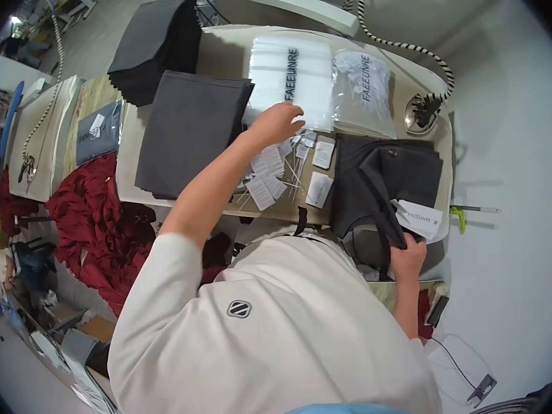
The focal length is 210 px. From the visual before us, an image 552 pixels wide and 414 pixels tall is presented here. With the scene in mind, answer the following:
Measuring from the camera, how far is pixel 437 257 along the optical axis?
4.427 ft

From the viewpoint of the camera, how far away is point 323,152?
68.3 centimetres

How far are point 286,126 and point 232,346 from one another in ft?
1.326

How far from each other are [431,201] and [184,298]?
19.16 inches

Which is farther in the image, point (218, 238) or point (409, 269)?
point (218, 238)

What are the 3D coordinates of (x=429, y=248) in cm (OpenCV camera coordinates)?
(124.3, 32.4, 137.3)

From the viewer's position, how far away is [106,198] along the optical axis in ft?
2.201

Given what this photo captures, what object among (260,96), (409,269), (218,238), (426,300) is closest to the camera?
(409,269)

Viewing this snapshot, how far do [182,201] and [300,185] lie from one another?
428 millimetres

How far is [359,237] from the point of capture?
1519mm

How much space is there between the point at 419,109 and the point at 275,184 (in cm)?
64.7

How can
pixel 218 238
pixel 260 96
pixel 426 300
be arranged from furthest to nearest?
1. pixel 218 238
2. pixel 426 300
3. pixel 260 96

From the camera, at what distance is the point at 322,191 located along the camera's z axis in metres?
0.689

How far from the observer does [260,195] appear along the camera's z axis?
0.684 metres

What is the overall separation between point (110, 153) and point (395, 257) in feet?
3.651

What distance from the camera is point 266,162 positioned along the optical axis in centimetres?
64.7

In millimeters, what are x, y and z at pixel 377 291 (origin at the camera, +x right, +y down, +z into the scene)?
(455, 373, 820)

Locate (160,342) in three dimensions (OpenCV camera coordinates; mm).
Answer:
(-121, 141, 166)

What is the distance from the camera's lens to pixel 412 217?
381 mm

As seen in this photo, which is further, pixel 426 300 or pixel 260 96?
pixel 426 300

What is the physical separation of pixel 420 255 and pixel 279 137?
0.393 metres

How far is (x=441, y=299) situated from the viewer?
77.4 cm
